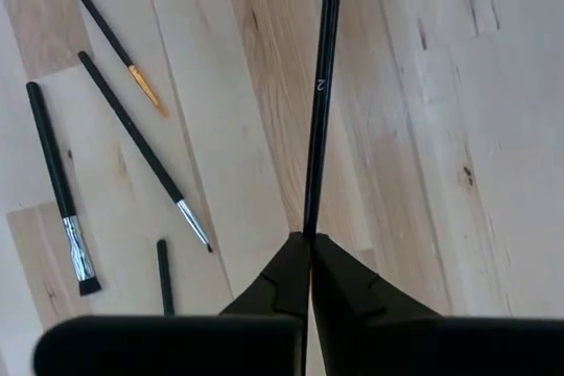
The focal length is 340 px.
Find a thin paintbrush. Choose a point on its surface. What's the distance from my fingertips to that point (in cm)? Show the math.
Where the fingertips would meet: at (310, 247), depth ≈ 10.9 cm
Thin paintbrush: at (141, 142), depth ≈ 19.9 cm
Ahead = object depth - fingertip depth = 19.9 - 10.9 = 9.0 cm
Right of the fingertips ≈ -9.1 cm
Down from the fingertips ≈ -4.6 cm
Straight-line distance = √(ahead² + right² + down²) = √(9.0² + (-9.1)² + (-4.6)²) = 13.6 cm
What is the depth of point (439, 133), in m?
0.182
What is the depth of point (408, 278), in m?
0.192
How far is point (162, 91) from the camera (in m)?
0.197
